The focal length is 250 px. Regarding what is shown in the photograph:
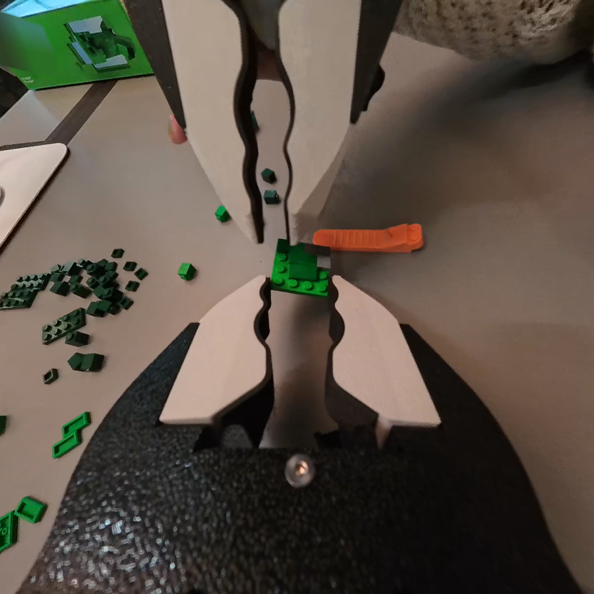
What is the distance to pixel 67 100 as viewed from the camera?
382 millimetres

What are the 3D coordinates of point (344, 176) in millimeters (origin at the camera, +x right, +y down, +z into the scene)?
(40, -102, 211)

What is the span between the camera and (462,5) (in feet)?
0.521

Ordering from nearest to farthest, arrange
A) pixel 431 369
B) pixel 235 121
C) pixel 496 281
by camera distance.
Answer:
pixel 431 369 → pixel 235 121 → pixel 496 281

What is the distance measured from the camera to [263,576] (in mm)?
38

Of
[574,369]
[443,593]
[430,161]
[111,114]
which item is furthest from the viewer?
[111,114]

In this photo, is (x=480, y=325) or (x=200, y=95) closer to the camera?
(x=200, y=95)

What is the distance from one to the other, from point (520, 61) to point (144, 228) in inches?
15.10

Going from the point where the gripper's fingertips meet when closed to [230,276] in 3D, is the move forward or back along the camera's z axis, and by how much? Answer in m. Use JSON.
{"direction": "forward", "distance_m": 0.044}

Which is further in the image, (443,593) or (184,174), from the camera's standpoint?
(184,174)

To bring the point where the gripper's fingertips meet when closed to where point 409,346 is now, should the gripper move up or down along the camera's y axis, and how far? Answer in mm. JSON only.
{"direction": "down", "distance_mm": 26}

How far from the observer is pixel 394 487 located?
0.047m

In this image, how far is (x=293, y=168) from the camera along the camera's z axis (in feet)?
0.339

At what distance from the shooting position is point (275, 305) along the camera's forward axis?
0.170 m

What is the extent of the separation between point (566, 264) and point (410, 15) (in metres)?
0.192

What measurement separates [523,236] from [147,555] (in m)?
0.223

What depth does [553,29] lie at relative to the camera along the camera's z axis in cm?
16.9

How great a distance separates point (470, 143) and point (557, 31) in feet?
0.246

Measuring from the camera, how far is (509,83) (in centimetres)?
22.4

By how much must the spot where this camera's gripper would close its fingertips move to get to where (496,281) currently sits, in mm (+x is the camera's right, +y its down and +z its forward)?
(121, 0, 7)

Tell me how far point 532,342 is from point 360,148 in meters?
0.193

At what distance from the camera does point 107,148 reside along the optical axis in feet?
0.982

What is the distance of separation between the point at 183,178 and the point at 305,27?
0.204m

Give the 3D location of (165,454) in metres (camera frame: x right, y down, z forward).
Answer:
(-0.029, 0.035, 0.055)

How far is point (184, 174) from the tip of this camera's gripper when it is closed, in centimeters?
19.4

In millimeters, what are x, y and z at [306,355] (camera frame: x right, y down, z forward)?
(6, 36, 152)

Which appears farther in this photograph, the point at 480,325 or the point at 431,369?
the point at 480,325
